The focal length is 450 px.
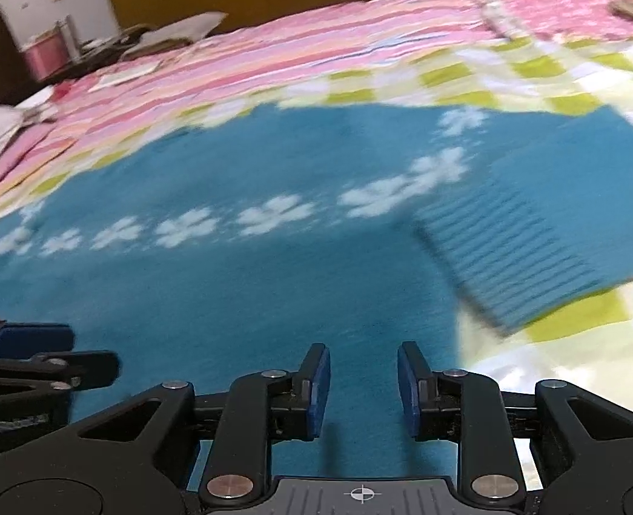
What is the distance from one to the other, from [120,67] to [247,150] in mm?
1136

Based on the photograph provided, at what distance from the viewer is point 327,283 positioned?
24.2cm

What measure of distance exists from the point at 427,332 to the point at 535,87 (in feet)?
1.101

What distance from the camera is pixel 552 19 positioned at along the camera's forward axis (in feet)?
2.012

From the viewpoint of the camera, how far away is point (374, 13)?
86.6 cm

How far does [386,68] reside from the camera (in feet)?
1.809

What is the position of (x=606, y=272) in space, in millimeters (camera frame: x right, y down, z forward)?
(148, 9, 198)

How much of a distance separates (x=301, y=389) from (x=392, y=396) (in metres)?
0.098

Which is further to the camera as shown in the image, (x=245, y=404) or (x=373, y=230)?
(x=373, y=230)

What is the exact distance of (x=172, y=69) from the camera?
3.146 feet

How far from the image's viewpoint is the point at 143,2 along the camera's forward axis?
79.33 inches

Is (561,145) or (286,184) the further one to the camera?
(286,184)

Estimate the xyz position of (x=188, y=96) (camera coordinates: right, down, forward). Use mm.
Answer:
(-223, -270, 716)

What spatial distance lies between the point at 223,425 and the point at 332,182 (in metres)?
0.255

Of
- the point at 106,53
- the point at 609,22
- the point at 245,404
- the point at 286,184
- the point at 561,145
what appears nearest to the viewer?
the point at 245,404

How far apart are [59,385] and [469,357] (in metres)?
0.175

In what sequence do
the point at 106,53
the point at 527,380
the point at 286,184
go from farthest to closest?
1. the point at 106,53
2. the point at 286,184
3. the point at 527,380

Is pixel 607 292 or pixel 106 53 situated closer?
pixel 607 292

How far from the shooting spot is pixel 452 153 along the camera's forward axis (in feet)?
0.989

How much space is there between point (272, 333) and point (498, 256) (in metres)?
0.122

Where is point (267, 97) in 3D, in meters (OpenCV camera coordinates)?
(-0.066, -0.203, 0.551)

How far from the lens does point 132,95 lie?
2.887 ft

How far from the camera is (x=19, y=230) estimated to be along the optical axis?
0.391 m
